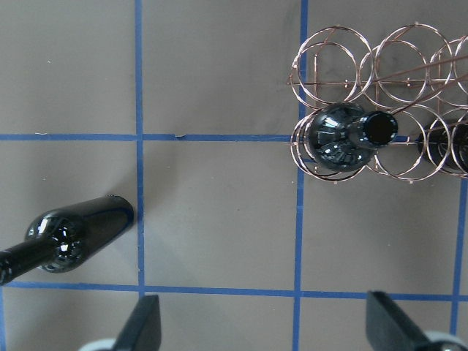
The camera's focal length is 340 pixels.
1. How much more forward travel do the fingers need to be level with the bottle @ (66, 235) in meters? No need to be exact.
0.20 metres
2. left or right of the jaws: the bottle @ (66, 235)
Left
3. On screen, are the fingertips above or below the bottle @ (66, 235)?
Below
